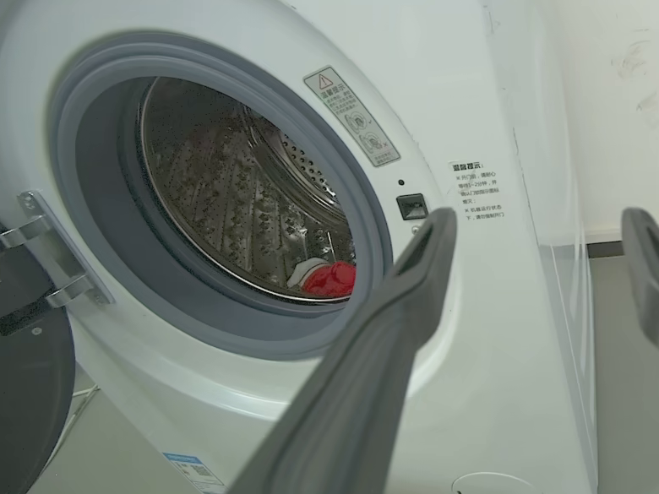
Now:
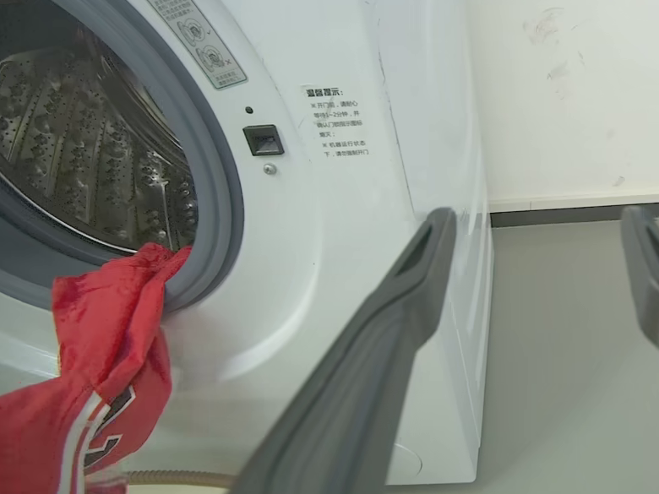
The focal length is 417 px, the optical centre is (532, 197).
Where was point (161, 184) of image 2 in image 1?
[302, 233]
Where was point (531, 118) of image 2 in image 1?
[623, 149]
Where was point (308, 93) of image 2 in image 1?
[454, 167]
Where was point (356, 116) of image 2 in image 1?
[493, 185]
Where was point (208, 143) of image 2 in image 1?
[366, 211]
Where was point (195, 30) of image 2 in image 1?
[359, 121]
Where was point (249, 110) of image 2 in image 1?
[401, 182]
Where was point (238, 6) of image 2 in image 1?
[398, 101]
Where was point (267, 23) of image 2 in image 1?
[421, 112]
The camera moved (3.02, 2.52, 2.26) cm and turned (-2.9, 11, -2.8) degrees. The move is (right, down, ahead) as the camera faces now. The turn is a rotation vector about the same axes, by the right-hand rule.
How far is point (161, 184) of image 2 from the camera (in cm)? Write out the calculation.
In image 1: (302, 233)
Lens distortion: too large to triangulate
Estimated depth ≈ 65.4 cm
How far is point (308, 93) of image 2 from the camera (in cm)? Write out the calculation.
In image 1: (454, 167)
Lens distortion: small
Without the rotation = (454, 167) rotated by (2.9, -11, 2.8) degrees = (369, 137)
Shift in x = 369 − 308 = 61 px
Pixels from centre = 369 − 532 = -163 px
Depth = (focal length × move right − pixels from centre × move ahead) / shift = (417 × 3.02 − (-163) × 2.26) / 61 = (1259.34 − (-368.38)) / 61 = 1627.72 / 61 = 26.7 cm
